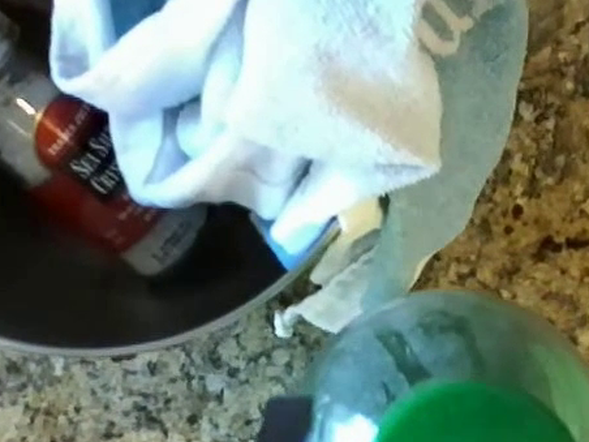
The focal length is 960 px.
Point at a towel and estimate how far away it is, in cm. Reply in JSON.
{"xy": [292, 5], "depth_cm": 26.0}
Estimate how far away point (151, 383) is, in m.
0.422
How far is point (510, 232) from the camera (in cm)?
42.7
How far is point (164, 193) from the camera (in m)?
0.313
